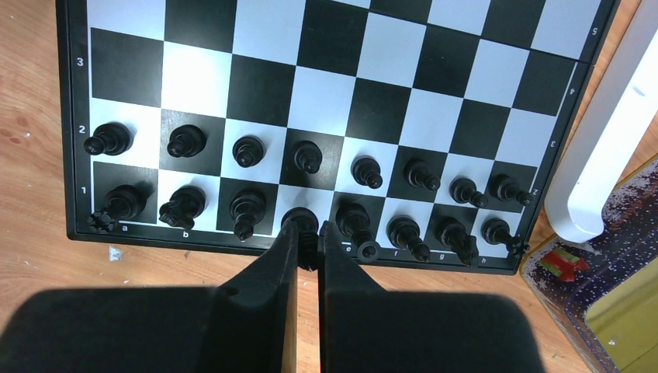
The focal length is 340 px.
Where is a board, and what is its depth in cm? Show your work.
Location: (434, 74)
Endpoints: (63, 137), (565, 137)
Size in pixels = 565 - 63 = 502 px
Physical size ≈ 28.1 cm
Distance from the camera = focal length × physical size / size in pixels = 340 × 28.1 / 502 = 19.0 cm
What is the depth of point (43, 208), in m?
0.187
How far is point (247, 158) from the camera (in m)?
0.172
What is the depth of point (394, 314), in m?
0.032
